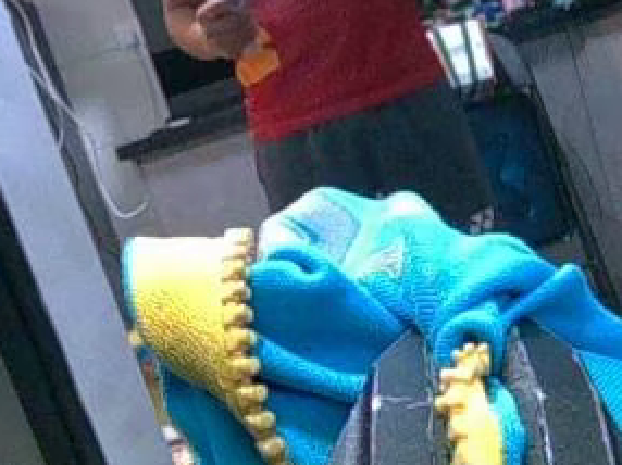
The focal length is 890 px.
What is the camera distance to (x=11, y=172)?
1067 mm

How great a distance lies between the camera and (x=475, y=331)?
9.8 cm

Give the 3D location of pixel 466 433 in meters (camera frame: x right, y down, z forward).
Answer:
(0.015, 0.019, 0.084)

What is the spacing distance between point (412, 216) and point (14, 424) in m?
0.96

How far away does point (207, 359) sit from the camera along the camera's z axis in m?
0.10

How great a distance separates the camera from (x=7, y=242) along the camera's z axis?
100.7 cm

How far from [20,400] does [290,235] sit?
95.8 cm

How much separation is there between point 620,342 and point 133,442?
1.10 m

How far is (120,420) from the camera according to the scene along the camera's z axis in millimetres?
1131

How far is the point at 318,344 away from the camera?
4.13 inches

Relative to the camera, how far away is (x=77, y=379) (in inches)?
41.69

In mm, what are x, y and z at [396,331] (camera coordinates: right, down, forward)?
(10, 12, 105)

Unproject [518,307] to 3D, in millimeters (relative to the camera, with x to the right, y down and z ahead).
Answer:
(24, 9, 103)

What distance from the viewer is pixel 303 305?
10.4cm

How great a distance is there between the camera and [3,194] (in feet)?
3.35
